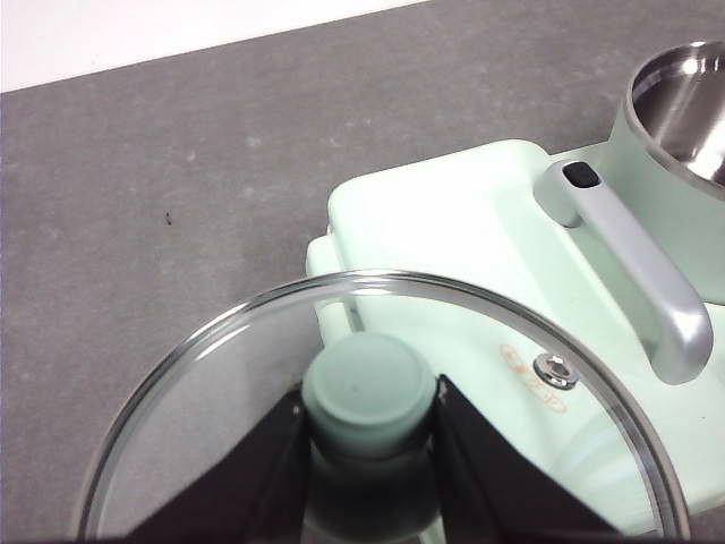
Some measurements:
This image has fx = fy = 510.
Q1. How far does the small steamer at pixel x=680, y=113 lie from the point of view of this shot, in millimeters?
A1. Approximately 357 mm.

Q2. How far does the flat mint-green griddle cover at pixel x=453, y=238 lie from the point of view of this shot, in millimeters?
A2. Approximately 325 mm.

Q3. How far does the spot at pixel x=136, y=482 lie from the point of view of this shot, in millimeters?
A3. Approximately 145 mm.

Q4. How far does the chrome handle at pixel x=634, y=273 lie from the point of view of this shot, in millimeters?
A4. Approximately 262 mm.

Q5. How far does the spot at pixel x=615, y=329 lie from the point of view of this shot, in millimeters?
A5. Approximately 280 mm.

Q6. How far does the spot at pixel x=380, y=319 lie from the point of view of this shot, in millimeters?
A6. Approximately 186 mm.

